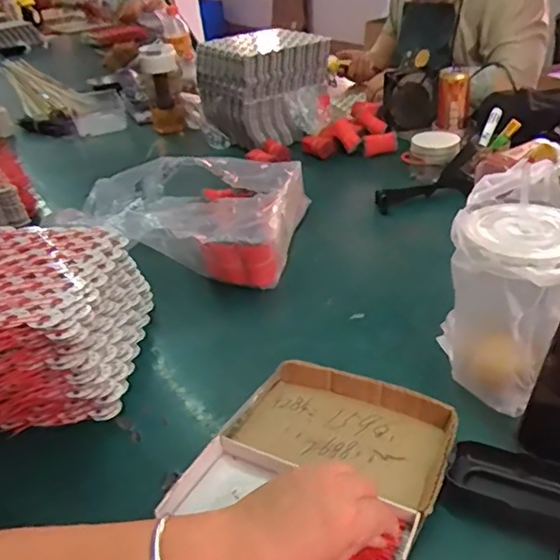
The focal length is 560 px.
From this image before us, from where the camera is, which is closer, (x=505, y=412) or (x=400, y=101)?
(x=505, y=412)

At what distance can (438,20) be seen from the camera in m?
1.356

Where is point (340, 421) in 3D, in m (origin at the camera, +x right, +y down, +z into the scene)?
(0.058, 0.133, 0.515)

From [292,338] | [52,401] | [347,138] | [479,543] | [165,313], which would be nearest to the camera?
[479,543]

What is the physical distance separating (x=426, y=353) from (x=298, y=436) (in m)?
0.180

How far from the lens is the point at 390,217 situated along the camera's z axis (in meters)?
0.874

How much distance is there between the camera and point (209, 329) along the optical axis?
2.335 feet

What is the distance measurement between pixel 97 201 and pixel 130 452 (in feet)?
1.854

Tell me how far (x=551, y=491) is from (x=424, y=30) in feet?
4.088

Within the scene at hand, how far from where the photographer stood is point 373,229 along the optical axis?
0.858 m

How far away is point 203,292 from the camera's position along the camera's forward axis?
0.760 metres

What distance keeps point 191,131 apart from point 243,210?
66.0cm

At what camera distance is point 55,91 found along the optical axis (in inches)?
83.08

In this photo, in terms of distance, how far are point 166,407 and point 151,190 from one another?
0.496 meters

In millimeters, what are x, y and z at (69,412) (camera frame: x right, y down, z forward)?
(-210, 133, 561)

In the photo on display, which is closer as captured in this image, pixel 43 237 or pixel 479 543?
pixel 479 543

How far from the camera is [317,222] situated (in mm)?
892

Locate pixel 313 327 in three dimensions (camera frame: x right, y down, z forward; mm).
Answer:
(40, 57, 662)

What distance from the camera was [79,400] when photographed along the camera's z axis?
55.4 cm

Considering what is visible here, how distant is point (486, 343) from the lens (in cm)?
50.6

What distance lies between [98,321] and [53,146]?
3.092 feet

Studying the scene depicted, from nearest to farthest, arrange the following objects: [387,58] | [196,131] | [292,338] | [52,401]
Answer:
[52,401]
[292,338]
[196,131]
[387,58]

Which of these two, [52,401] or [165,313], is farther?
[165,313]
